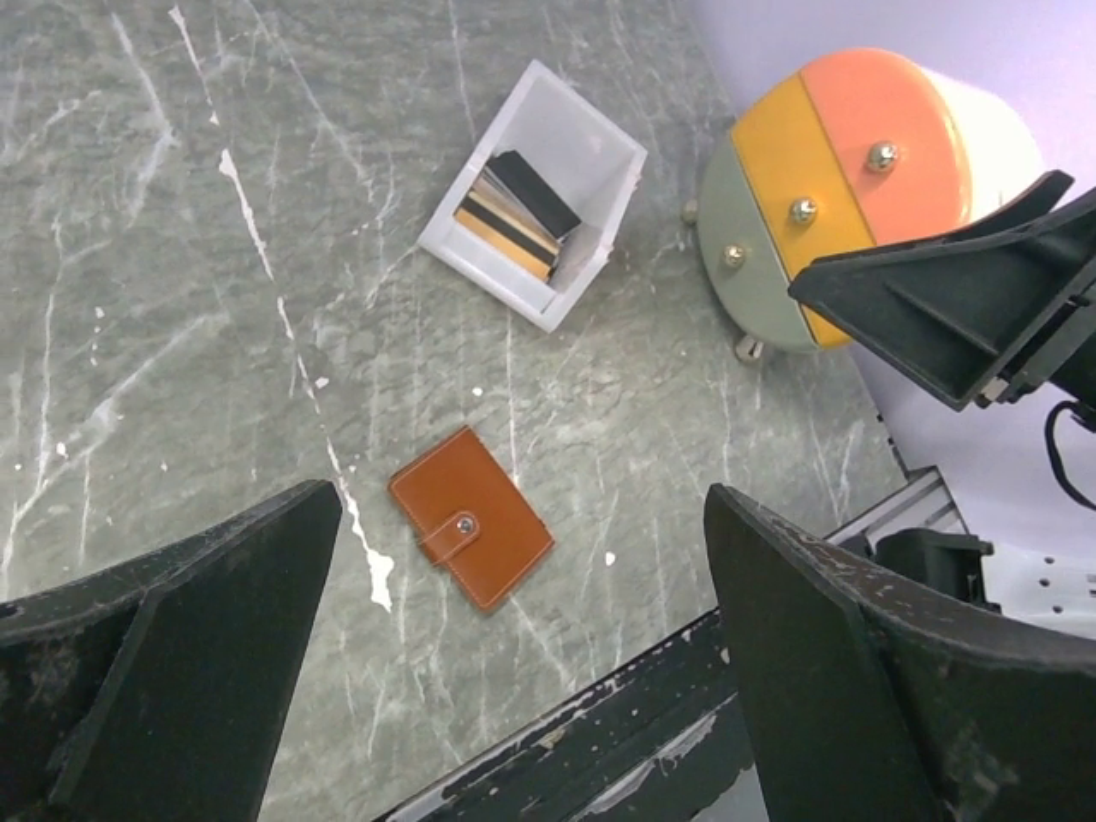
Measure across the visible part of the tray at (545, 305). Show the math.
Real size ≈ 12.2 cm
Edges: (474, 151), (614, 244)
Size in pixels = √((614 − 474)² + (244 − 151)²) = 168 px
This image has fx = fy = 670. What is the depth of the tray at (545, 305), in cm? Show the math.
Depth = focal length × real size ÷ size in pixels = 670 × 12.2 ÷ 168 = 48.7 cm
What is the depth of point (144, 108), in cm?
43.4
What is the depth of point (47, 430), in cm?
35.0
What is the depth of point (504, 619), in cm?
44.9
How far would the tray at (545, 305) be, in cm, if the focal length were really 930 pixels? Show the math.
Depth = focal length × real size ÷ size in pixels = 930 × 12.2 ÷ 168 = 67.5 cm
